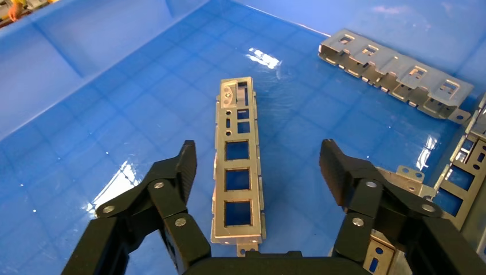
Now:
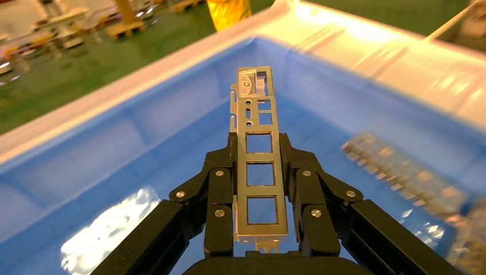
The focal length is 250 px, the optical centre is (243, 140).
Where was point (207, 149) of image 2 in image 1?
[154, 76]
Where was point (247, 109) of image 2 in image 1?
moved
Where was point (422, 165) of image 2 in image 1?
[413, 61]
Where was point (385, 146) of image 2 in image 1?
[367, 44]
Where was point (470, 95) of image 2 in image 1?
out of view
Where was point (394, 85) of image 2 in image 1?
out of view
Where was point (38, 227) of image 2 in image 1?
out of view
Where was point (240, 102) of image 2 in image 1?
moved
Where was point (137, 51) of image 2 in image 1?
hidden
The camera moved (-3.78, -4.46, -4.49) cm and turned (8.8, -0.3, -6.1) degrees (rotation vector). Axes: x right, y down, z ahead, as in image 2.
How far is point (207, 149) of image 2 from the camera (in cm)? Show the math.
Same point in image 1: (154, 76)
Lens distortion: small
Without the rotation = (154, 76) rotated by (-8.8, 0.3, 6.1) degrees = (163, 107)
Parallax in x = 163 - 207 = -44 px
Pixels from centre = 163 - 243 = -80 px
Depth = (focal length × move right - pixels from centre × move ahead) / parallax = (250 × (-3.78) - (-80) × (-4.49)) / (-44) = (-945 - 359.2) / (-44) = -1304.2 / (-44) = 29.6 cm
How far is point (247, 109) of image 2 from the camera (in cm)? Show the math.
Same point in image 1: it moved, so can't triangulate
Depth by eye ≈ 17.2 cm
